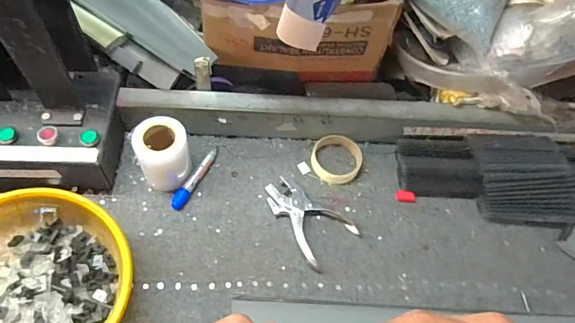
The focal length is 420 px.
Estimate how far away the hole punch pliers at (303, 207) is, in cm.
68.1
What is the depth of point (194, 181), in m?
0.70
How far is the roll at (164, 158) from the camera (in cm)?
66.9
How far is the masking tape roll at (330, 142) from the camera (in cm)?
74.1
